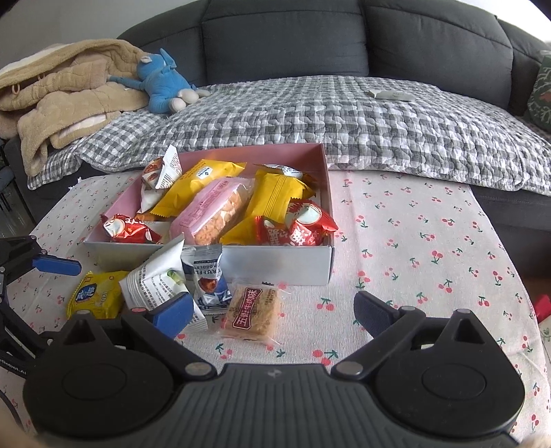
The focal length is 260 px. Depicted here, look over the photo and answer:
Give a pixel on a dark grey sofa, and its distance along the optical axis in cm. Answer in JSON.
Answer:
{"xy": [292, 38], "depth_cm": 65.0}

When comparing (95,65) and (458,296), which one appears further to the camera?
(95,65)

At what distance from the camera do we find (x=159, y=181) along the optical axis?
0.273 metres

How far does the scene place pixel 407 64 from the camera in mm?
597

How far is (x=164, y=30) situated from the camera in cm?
73.0

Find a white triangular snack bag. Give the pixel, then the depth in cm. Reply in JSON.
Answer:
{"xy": [155, 283], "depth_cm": 17.1}

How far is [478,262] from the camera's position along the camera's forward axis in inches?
8.00

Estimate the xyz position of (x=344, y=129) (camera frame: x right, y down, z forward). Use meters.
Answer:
(0.103, -0.153, 0.342)

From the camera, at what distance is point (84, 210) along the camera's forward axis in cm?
37.2

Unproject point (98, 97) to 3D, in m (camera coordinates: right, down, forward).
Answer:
(-0.566, -0.442, 0.596)

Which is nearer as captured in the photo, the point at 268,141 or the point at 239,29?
the point at 268,141

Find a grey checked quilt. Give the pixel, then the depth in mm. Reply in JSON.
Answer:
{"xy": [344, 117], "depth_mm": 349}

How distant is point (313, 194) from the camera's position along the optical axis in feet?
0.920

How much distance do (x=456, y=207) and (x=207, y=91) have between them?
712 mm

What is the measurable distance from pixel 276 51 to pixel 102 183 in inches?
25.73

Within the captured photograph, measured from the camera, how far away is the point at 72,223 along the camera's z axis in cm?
34.8

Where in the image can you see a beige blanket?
[58, 93]

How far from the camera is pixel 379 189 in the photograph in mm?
311

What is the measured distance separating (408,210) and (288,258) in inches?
6.96

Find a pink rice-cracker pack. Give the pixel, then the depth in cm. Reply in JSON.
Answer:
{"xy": [210, 210], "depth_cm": 22.9}

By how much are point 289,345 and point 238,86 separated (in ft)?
2.398

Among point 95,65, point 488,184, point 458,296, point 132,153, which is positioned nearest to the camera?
point 458,296

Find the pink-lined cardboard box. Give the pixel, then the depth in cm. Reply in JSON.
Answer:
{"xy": [275, 265], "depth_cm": 20.0}
